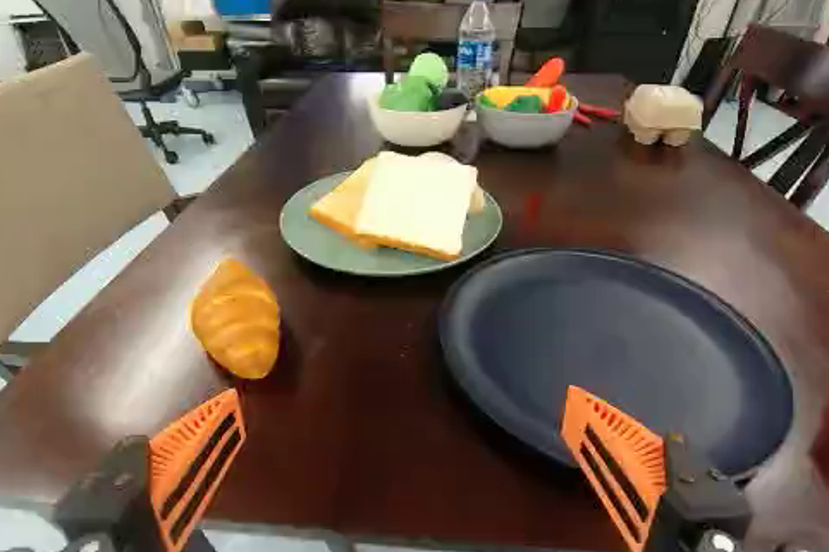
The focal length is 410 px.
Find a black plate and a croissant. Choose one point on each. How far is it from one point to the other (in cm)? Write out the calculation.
Black plate: pixel (546, 320), depth ≈ 35.9 cm
Croissant: pixel (236, 310), depth ≈ 31.4 cm
Gap in the image plane ≈ 25.3 cm
Depth gap = 35.9 − 31.4 = 4.5 cm
Straight-line distance = √(gap in the image plane² + depth gap²) = √(25.3² + 4.5²) = 25.7 cm
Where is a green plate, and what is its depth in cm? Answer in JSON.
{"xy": [308, 238], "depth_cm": 45.8}
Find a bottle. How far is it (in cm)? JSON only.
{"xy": [477, 28], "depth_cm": 70.1}
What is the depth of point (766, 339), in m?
0.32
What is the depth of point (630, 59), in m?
2.77
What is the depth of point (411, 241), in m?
0.41
